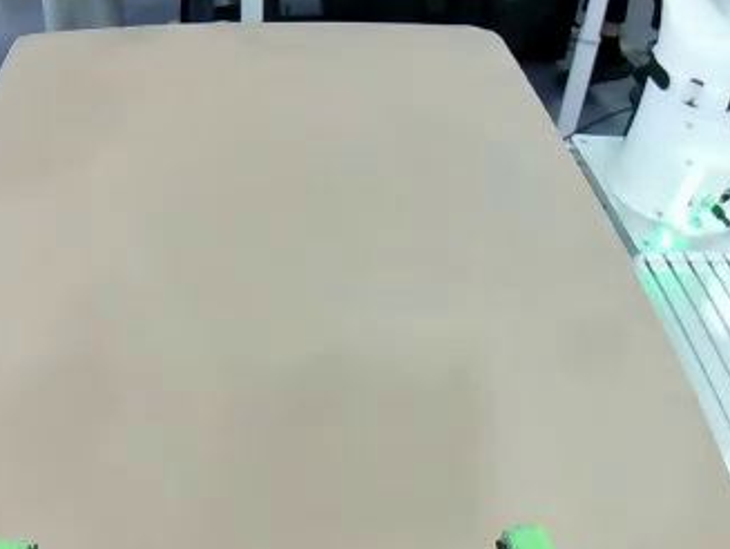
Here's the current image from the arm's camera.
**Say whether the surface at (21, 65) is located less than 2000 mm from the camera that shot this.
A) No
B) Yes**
B

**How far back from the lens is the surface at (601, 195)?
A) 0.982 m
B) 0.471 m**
A

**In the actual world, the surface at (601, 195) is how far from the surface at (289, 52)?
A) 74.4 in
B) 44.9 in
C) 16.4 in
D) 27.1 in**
C

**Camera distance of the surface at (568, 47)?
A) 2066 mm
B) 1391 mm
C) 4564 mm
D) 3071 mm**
D

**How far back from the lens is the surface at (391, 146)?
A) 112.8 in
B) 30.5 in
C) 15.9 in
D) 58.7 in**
B

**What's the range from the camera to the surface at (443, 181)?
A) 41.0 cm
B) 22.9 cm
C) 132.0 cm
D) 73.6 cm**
D

